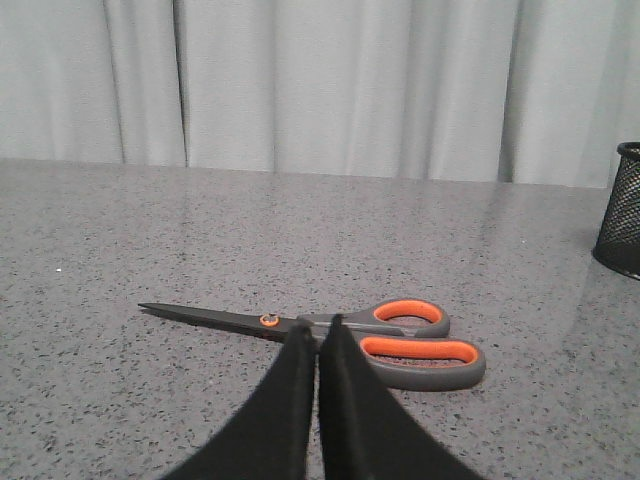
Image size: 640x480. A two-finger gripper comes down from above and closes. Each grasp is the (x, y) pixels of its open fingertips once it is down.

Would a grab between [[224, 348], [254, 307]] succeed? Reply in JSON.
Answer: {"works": true}

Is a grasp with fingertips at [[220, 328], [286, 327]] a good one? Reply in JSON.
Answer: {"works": false, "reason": "finger_hits_object"}

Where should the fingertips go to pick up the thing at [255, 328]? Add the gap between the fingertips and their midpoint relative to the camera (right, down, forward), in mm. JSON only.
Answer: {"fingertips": [[199, 338], [220, 307]], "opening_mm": 34, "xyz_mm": [-65, 60, 292]}

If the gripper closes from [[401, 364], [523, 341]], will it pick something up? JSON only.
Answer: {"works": false, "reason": "slips"}

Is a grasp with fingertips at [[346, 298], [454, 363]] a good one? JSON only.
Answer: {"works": false, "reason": "slips"}

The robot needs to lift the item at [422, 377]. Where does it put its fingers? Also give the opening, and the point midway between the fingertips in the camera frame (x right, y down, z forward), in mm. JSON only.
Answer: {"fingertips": [[364, 362], [450, 315]], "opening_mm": 82, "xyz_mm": [54, 69, 293]}

